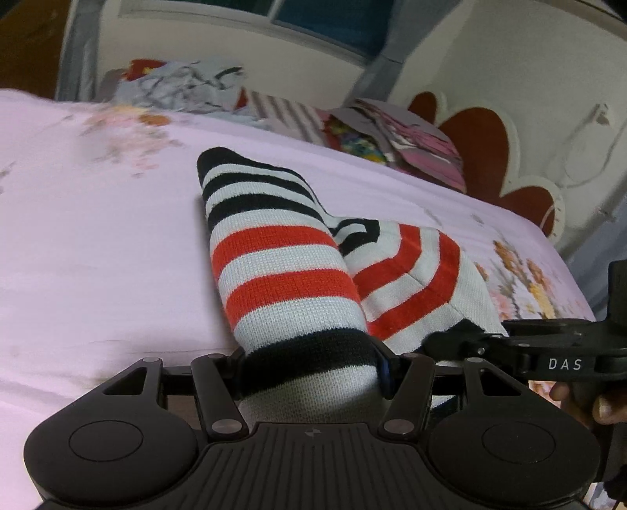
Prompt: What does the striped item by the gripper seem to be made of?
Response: It seems to be made of knitted fabric.

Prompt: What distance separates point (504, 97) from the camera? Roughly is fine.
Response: 49 inches or so.

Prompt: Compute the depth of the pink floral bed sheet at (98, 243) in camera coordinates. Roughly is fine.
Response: The camera is 8 inches from the pink floral bed sheet at (98, 243).

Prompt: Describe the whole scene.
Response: A black gripper is holding a striped knit item in black, white and red over a bed with a pale pink floral sheet. Folded and crumpled fabrics lie along the far side of the bed, near a window with grey curtains. A red-brown headboard with a cream scalloped edge stands against the wall on the right.

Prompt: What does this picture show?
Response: A black gripper is at a striped knit garment or cloth lying on a bed covered with a pale pink floral sheet.

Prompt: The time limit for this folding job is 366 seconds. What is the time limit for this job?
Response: The time limit is 366 seconds.

